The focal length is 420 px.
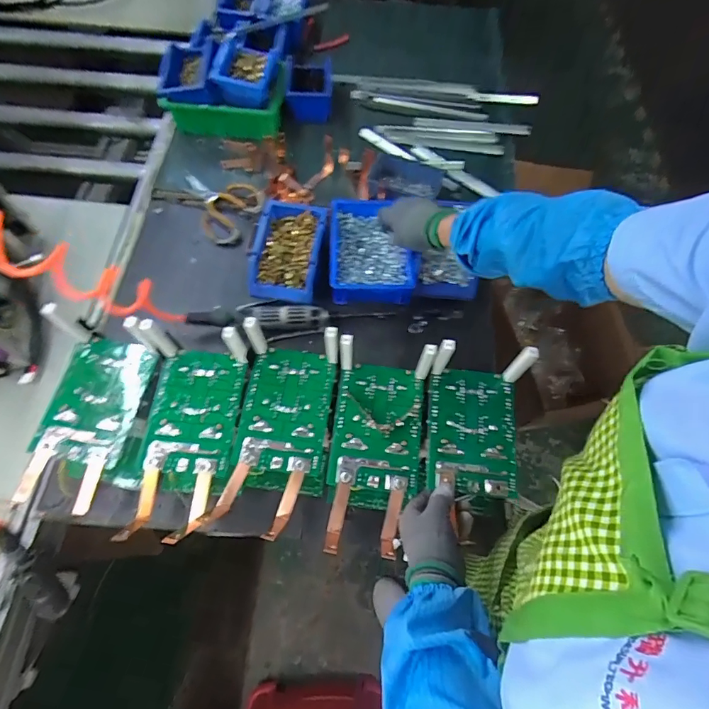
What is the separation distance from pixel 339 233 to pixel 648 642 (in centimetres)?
71.4

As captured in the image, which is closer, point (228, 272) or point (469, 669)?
point (469, 669)

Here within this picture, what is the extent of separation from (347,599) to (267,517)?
2.549 ft

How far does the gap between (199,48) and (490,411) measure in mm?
910

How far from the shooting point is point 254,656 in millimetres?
1110

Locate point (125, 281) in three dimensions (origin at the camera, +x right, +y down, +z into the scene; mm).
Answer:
(-439, -140, 807)

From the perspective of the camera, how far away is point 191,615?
1.12 metres

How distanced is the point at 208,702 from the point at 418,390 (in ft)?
3.50

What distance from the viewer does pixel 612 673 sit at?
181mm

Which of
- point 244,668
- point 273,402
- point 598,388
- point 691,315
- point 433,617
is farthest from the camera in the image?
point 598,388

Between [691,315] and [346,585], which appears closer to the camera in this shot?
[691,315]

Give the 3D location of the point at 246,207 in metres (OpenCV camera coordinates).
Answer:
(-0.210, -0.286, 0.821)

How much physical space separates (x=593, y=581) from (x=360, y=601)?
115.9 centimetres

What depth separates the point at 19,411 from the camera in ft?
2.34

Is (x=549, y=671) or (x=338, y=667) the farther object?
(x=338, y=667)

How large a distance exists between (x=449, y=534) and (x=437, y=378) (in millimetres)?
207

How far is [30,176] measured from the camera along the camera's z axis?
973 mm

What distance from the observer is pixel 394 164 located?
2.787ft

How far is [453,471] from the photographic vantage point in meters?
0.53

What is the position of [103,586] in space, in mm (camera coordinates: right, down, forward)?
(-631, 585, 1063)

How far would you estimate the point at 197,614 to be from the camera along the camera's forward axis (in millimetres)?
1123

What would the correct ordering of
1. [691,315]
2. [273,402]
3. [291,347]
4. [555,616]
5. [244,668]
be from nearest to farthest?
[555,616], [691,315], [273,402], [291,347], [244,668]

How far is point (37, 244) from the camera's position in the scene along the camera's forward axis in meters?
0.79
